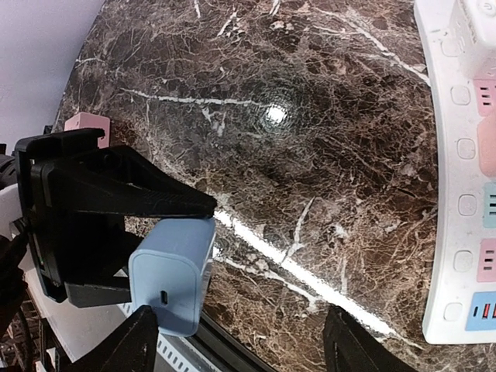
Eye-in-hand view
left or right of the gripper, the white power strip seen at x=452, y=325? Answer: right
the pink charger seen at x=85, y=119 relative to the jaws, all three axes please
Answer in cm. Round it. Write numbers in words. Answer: left: twenty-four centimetres, up: three centimetres and forward: thirty centimetres
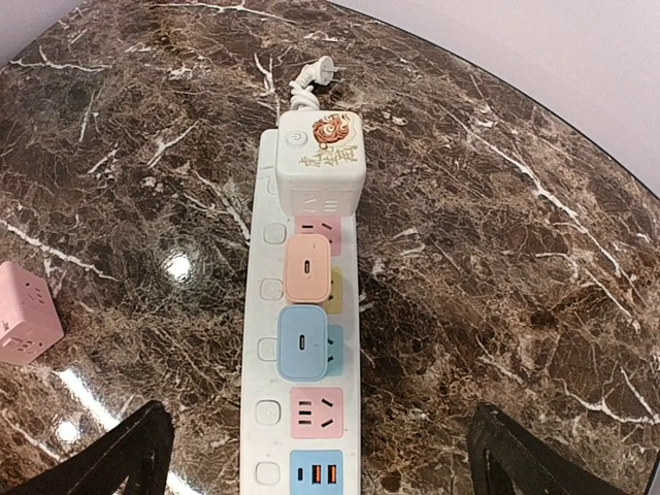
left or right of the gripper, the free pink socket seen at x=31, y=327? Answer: left
